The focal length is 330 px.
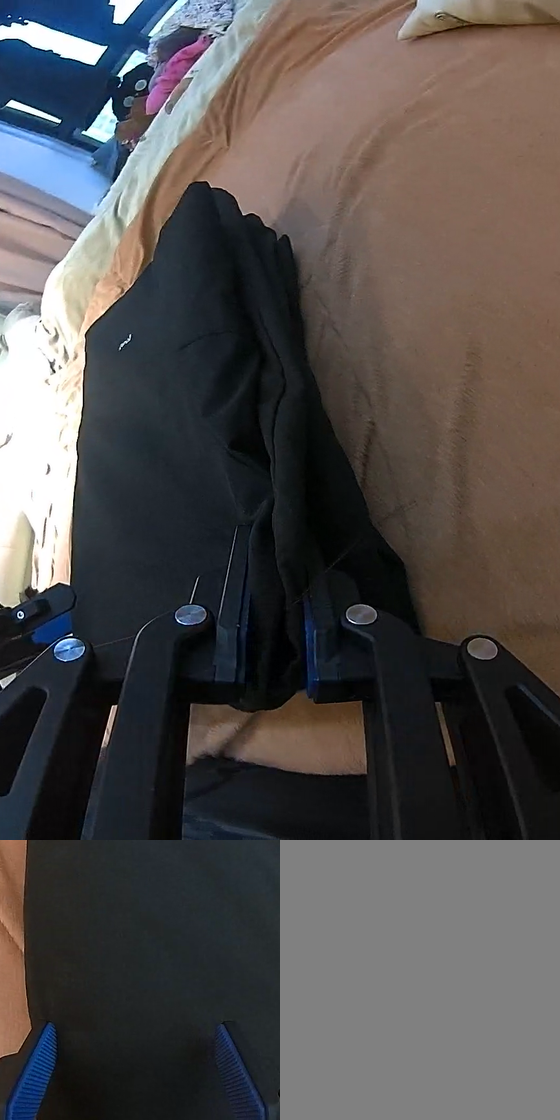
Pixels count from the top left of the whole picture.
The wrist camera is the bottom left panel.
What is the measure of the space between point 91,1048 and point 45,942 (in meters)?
0.044

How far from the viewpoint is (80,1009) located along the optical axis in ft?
0.395

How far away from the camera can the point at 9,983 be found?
0.143 meters

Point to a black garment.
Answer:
[184, 892]

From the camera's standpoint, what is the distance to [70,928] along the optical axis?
0.122 metres

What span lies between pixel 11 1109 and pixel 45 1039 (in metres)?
0.035

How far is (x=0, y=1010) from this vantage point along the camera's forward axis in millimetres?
138

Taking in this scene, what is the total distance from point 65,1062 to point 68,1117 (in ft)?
0.077

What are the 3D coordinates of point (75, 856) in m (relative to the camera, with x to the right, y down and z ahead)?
(-0.027, -0.051, 0.125)

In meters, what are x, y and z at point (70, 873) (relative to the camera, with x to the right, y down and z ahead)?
(-0.028, -0.043, 0.124)

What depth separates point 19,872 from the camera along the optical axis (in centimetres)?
14.4

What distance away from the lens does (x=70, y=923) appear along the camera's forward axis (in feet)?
0.401

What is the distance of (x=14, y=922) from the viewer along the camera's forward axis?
14.0cm

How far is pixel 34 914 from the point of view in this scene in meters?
0.123

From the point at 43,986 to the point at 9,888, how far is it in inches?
2.17
